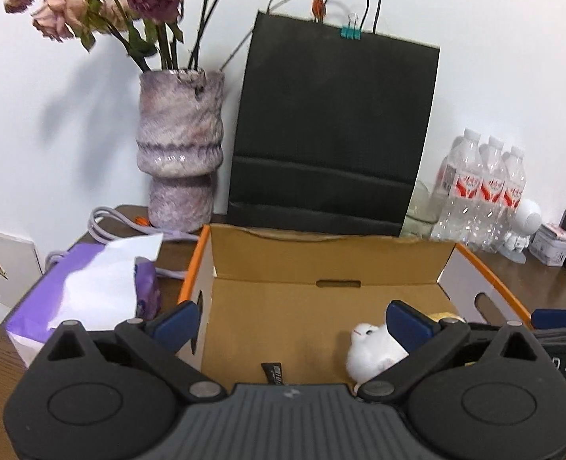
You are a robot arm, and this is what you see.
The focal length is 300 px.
Estimate the camera's range to point (395, 332).
About 124 millimeters
Which is nearer in depth, the purple tissue pack at (93, 292) or the small dark tag at (273, 374)?
The purple tissue pack
Find the distance between point (455, 125) and the camera.
About 455 millimeters
For this image, is point (495, 123) less than 1000 millimeters away from the camera?
Yes
How far is point (330, 34) from me, looking through this camera?
About 323 millimeters
Find the distance between the purple tissue pack at (93, 292) and the small dark tag at (273, 374).
About 163 millimeters
Is point (277, 254) less than 230 millimeters out from the lens?
No
